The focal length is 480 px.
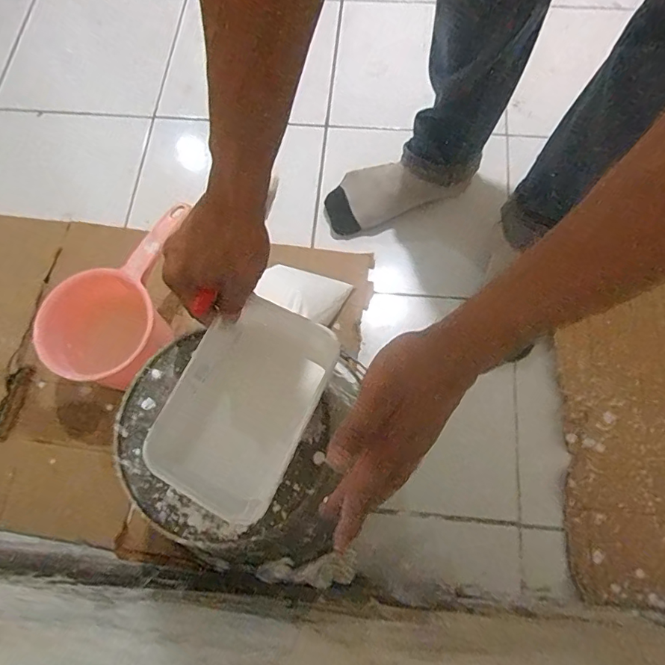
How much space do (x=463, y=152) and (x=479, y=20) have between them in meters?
0.17

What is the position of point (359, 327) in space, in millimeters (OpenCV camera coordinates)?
(38, -7, 673)

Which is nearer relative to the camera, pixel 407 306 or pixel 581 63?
pixel 407 306

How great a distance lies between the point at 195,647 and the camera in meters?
0.31

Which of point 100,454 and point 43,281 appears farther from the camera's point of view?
point 43,281

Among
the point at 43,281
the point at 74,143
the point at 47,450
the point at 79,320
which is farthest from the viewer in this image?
the point at 74,143

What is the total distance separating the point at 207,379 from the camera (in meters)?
0.42

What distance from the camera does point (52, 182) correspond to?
78.1 cm

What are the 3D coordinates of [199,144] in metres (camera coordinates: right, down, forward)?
(-0.222, -0.313, 0.792)

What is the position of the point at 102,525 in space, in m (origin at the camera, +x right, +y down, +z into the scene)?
(-0.296, 0.249, 0.611)

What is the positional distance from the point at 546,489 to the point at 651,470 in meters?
0.14

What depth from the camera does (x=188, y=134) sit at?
2.589ft

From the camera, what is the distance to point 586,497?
0.59 meters

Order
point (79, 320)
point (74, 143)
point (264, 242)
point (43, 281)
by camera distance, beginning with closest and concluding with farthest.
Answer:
point (264, 242) < point (79, 320) < point (43, 281) < point (74, 143)

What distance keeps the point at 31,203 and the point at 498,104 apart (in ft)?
2.38

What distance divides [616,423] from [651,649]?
0.819ft

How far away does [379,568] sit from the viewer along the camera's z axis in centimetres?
57.0

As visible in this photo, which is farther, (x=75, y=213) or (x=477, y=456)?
(x=75, y=213)

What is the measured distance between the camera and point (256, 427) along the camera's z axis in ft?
1.33

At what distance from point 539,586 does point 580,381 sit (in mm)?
262

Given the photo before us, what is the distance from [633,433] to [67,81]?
1.12 m

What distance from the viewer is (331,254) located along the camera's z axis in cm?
72.2

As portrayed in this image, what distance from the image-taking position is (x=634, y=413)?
2.038ft
